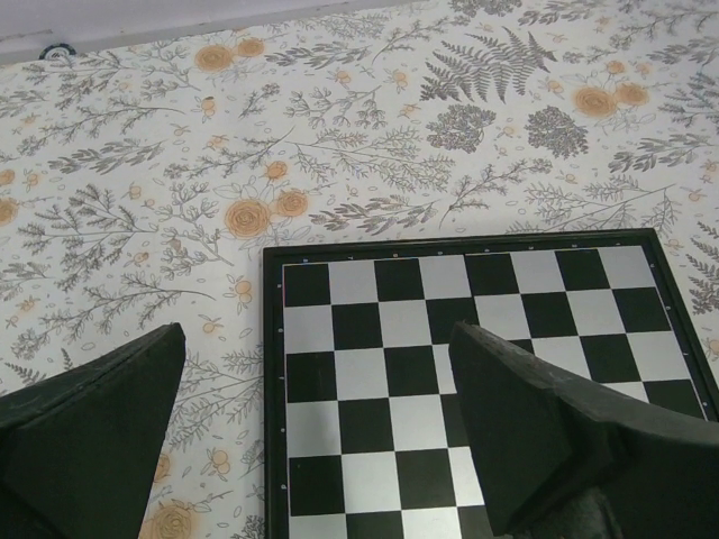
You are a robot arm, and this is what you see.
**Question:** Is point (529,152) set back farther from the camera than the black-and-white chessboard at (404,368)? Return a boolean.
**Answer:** true

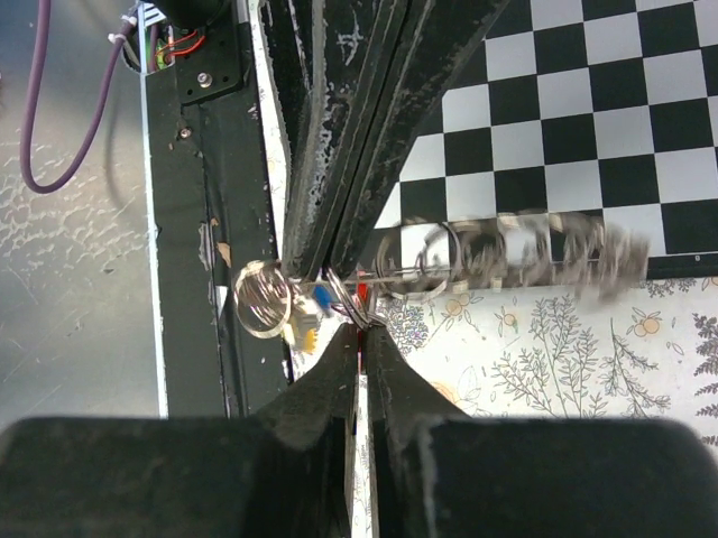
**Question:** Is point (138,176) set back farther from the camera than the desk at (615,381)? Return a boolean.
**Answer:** true

